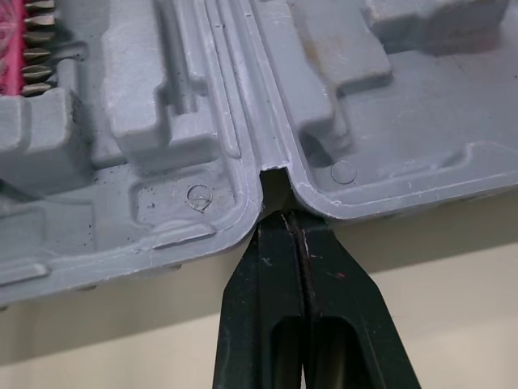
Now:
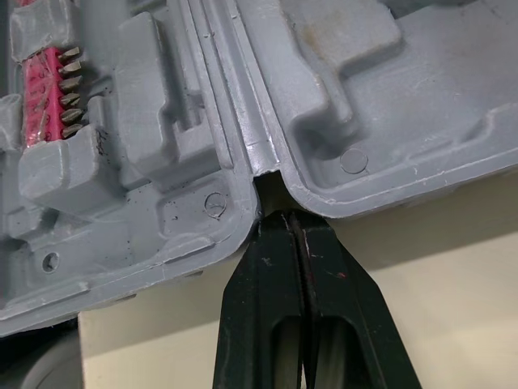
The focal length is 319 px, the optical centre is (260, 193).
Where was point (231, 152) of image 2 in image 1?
moved
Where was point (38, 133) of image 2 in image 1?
out of view
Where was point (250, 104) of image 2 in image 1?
moved
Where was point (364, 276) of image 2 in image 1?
on the gripper
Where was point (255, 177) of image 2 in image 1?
moved
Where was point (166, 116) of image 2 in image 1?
moved
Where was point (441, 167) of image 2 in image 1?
moved
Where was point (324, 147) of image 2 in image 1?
moved
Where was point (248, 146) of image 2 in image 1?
moved
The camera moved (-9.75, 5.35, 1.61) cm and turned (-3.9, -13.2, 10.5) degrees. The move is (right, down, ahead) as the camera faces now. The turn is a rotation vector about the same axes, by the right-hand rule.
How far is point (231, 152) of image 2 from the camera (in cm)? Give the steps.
Match in image 1: it moved, so can't triangulate
Depth: about 9.2 cm
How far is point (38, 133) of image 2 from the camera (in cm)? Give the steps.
Match in image 1: out of view, so can't triangulate
Depth: about 12.4 cm
